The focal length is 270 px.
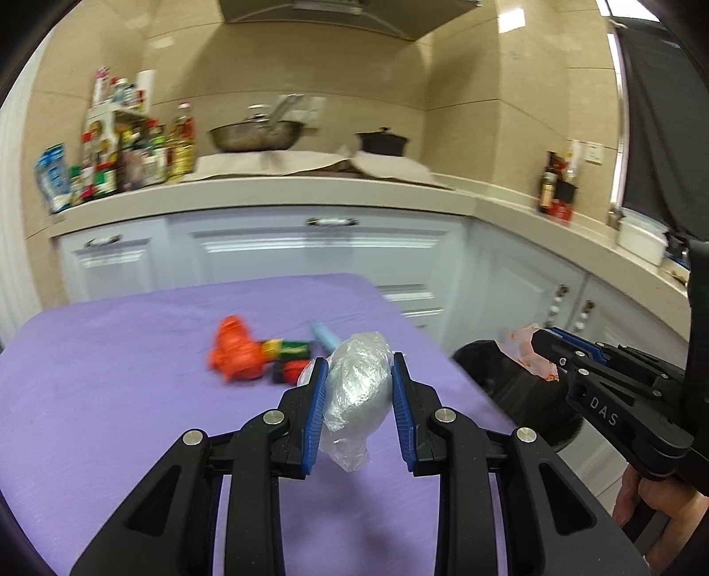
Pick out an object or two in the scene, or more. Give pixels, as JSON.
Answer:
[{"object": "crumpled clear plastic ball", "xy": [358, 385]}, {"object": "purple table", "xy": [111, 377]}]

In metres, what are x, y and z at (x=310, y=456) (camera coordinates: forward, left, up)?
(0.069, 0.014, -0.046)

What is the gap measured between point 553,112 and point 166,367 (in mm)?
1361

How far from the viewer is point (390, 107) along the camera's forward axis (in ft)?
3.23

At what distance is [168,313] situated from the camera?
0.34 meters

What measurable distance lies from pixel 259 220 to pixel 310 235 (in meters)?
0.13

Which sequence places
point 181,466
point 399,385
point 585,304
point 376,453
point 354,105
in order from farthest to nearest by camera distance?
1. point 354,105
2. point 585,304
3. point 376,453
4. point 399,385
5. point 181,466

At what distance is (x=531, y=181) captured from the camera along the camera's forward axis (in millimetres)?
799

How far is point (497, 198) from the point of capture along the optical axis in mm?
775

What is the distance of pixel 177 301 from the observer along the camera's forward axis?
36.7cm

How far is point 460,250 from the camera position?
0.77 m

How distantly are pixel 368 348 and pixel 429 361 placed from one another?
0.695ft

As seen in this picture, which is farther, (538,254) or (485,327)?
(485,327)

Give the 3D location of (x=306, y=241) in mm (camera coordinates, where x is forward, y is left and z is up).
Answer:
(619, 122, 133)

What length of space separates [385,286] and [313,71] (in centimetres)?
94.0

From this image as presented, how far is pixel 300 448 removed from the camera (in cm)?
6.7

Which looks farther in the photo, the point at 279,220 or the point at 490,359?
the point at 279,220

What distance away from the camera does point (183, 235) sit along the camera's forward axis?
51.4cm
